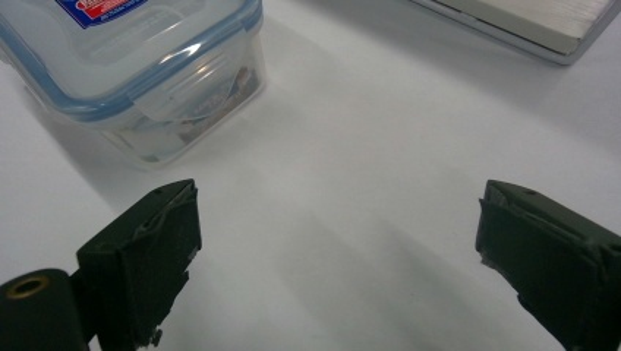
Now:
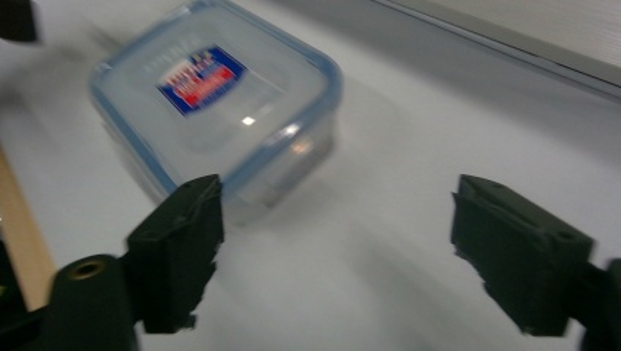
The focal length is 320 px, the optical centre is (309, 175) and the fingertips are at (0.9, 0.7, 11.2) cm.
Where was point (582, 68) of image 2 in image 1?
[498, 23]
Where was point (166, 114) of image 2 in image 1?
[62, 25]
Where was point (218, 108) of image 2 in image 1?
[123, 23]
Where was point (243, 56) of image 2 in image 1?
out of view
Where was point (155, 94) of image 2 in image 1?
[52, 6]
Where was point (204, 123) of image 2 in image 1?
[104, 35]
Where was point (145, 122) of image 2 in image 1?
[35, 32]
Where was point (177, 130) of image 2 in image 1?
[72, 40]
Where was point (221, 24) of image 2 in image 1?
out of view
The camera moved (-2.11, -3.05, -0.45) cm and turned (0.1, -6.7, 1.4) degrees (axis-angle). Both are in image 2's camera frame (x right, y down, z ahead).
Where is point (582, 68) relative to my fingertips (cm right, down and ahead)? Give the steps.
Same point in image 1: (498, 23)
Lens distortion: small
Without the rotation = (498, 23) rotated by (-0.1, 6.7, -1.4) degrees = (548, 6)
Parallax in y = 6 − 68 = -62 px
Pixels from centre = 6 − 175 = -169 px
Depth = (focal length × move down − pixels from centre × move ahead) / parallax = (320 × (-3.05) − (-169) × (-0.45)) / (-62) = (-976 − 76.05) / (-62) = -1052.05 / (-62) = 17.0 cm
Right of the camera ≈ 14.7 cm
Down from the camera ≈ -5.7 cm
Offset = (right, down, depth) − fingertips = (14.7, -5.7, 17.0) − (0.9, 0.7, 11.2) = (13.8, -6.4, 5.8) cm
Would the fingertips close on that exact spot? no
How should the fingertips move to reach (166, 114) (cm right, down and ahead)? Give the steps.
Same point in image 1: (62, 25)
Lens distortion: small
Without the rotation = (62, 25) rotated by (-0.1, 6.7, -1.4) degrees = (114, 42)
Parallax in y = 42 − 114 = -72 px
Pixels from centre = 42 − 175 = -133 px
Depth = (focal length × move down − pixels from centre × move ahead) / parallax = (320 × (-3.05) − (-133) × (-0.45)) / (-72) = (-976 − 59.85) / (-72) = -1035.85 / (-72) = 14.4 cm
Right of the camera = (x − centre x) × depth / focal length = (166 − 309) × 14.4 / 320 = -6.4 cm
Down from the camera = (y − centre y) × depth / focal length = (114 − 175) × 14.4 / 320 = -2.7 cm
Offset = (right, down, depth) − fingertips = (-6.4, -2.7, 14.4) − (0.9, 0.7, 11.2) = (-7.3, -3.4, 3.2) cm
Would the fingertips close on that exact spot? no
